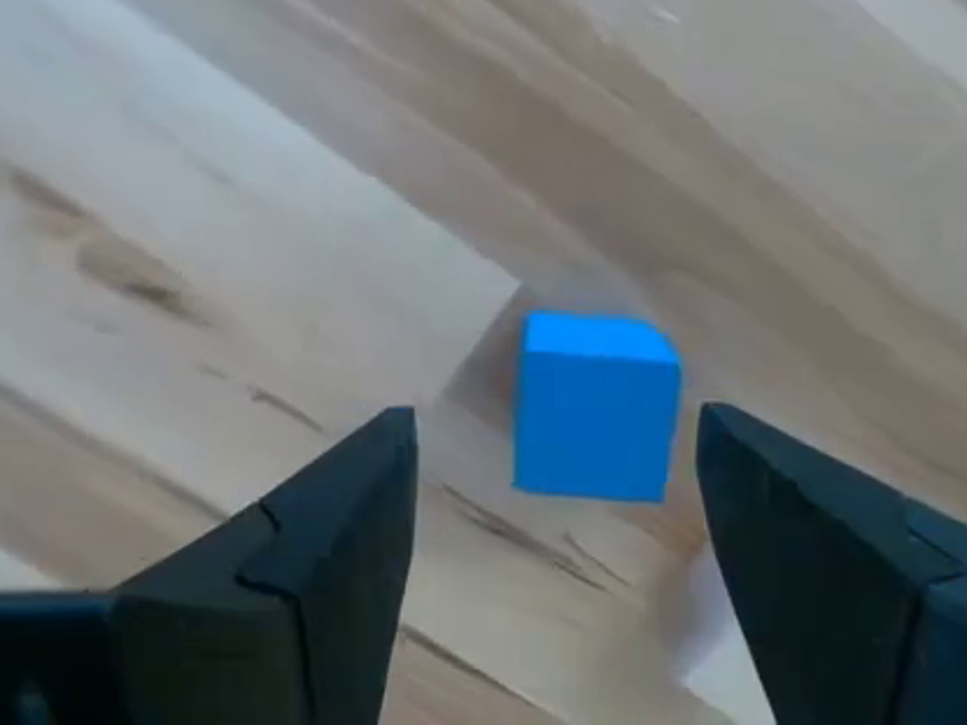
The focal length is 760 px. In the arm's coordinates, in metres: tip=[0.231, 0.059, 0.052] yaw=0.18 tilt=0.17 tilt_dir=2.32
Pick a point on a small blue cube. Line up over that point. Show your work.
Small blue cube: at (602, 367)
Where the gripper would land: (568, 367)
Gap right in the image ≈ 0.006 m
Gap up in the image ≈ 0.000 m
Image right, in the arm's axes = (cos(yaw), sin(yaw)) = (cos(0.18), sin(0.18)) = (0.984, 0.179)
Image up, in the arm's axes = (-sin(yaw), cos(yaw)) = (-0.179, 0.984)
Move = gap right × image right + gap up × image up = 0.006 × (0.984, 0.179) + 0.000 × (-0.179, 0.984) = (0.006, 0.001) m
New position = tip + move = (0.231, 0.059) + (0.006, 0.001) = (0.237, 0.060) m
Length of the move = √(0.006² + 0.001²) = 0.006 m
Lined up before the move (within 0.02 m)? 0.006 < 0.02, so yes
